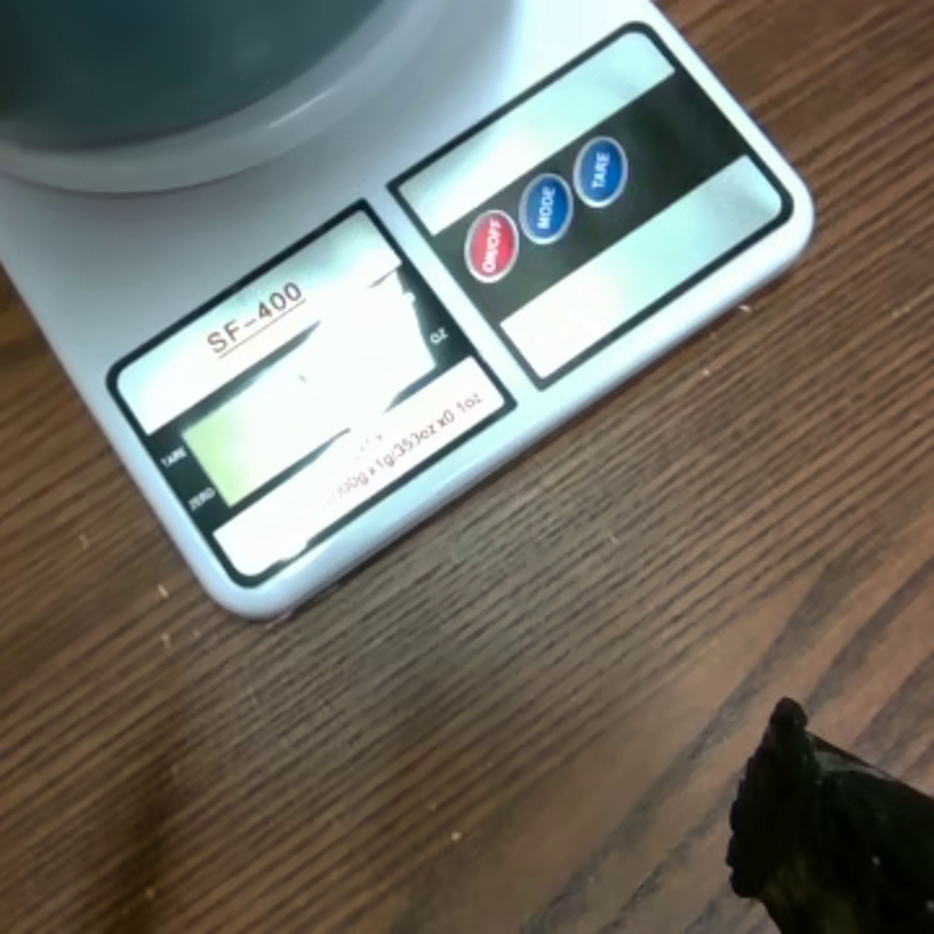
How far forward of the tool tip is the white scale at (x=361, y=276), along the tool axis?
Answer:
10.8cm.
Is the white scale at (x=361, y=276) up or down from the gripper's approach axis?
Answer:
Up.
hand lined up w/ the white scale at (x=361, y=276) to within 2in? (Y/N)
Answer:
Y.
